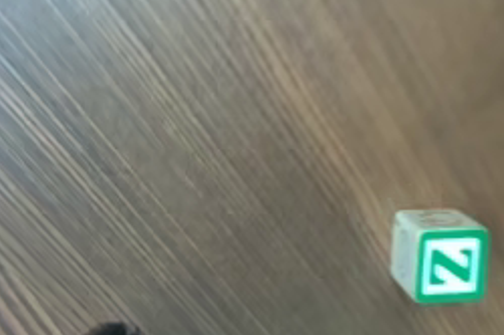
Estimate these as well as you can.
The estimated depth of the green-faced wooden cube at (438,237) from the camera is 10.1 in.
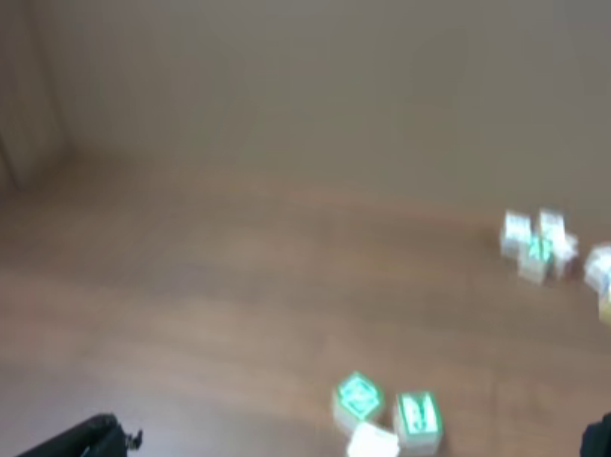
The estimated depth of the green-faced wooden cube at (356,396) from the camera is 14.8 in.
